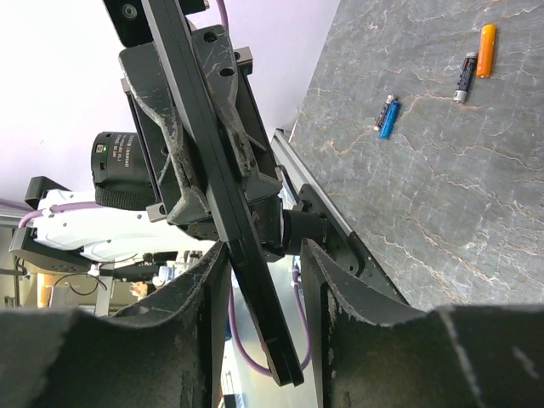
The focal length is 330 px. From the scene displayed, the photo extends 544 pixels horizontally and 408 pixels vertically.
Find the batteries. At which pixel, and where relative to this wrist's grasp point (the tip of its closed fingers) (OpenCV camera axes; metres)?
(387, 116), offset (0.136, -0.120, 0.231)

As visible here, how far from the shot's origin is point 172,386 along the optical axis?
0.063m

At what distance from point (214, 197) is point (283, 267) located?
493 millimetres

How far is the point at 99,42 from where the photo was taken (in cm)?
53.7

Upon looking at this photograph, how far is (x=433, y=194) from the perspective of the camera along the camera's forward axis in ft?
1.040

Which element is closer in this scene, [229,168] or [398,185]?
[229,168]

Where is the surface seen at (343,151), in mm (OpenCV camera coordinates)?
(103, -74, 468)

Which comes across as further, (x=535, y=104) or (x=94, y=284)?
(x=94, y=284)

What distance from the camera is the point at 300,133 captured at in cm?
60.7

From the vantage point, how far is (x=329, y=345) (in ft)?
0.273

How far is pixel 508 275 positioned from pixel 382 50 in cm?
30.7

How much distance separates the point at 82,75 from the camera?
22.00 inches

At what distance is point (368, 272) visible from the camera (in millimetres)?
384

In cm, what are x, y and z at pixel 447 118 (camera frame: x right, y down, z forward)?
(16.8, -8.2, 31.3)

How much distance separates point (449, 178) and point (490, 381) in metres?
0.310

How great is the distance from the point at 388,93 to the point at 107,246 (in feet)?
1.287

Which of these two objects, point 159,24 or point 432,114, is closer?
point 159,24

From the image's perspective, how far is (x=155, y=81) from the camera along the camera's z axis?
0.169m
